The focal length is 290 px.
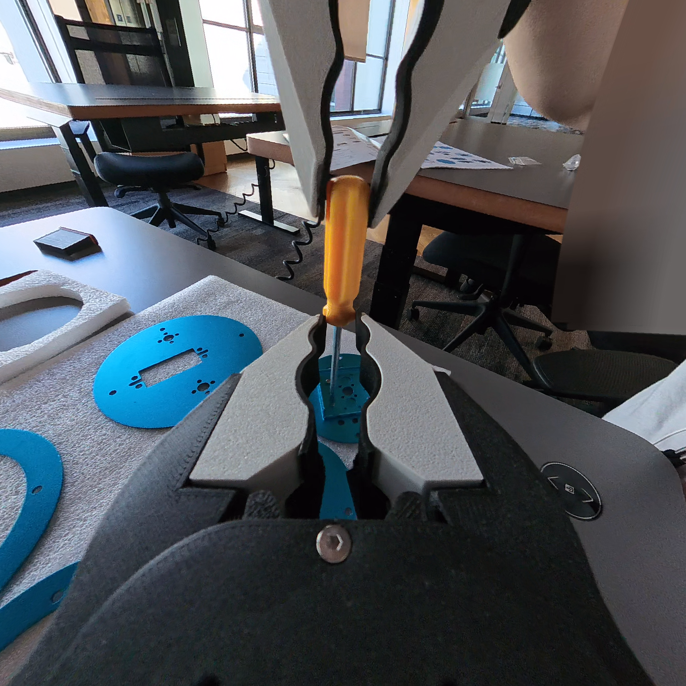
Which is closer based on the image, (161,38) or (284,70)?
(284,70)

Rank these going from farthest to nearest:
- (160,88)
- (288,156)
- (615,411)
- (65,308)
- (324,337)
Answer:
(160,88)
(288,156)
(615,411)
(65,308)
(324,337)

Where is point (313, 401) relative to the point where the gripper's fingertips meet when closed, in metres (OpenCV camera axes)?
(-0.021, 0.057, 0.059)

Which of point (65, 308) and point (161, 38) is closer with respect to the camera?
point (65, 308)

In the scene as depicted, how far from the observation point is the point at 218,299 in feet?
0.978

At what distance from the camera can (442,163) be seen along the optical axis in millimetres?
555

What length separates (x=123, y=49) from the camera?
61.06 inches

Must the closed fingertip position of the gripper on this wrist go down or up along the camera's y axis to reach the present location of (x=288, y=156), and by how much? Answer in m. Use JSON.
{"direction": "up", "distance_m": 0.368}

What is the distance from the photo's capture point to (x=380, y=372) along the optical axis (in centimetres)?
9.5

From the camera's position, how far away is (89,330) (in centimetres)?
25.1

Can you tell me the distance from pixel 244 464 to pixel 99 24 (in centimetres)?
249.9

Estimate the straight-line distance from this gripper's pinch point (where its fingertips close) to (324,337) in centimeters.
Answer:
2.7

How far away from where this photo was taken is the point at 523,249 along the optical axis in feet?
2.663

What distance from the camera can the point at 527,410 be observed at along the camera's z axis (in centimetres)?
22.4

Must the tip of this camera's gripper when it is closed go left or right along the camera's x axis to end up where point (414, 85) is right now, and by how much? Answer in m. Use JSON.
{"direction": "right", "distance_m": 0.022}

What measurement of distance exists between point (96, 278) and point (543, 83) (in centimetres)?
47.2

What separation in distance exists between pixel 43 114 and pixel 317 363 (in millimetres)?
1596

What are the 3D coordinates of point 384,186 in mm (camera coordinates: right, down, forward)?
(15, -57, 106)

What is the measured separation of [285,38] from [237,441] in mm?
111

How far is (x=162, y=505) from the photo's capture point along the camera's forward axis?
60 millimetres

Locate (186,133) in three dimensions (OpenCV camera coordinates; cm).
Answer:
(-64.0, -85.8, 117.9)

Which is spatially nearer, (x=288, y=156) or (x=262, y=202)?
(x=288, y=156)

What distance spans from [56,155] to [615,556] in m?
3.575

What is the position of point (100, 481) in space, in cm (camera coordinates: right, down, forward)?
(-13.7, 7.8, 16.3)

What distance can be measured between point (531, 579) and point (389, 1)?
7748mm

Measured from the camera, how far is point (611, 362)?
16.23 inches

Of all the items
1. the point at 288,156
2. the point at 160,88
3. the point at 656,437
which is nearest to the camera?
the point at 656,437
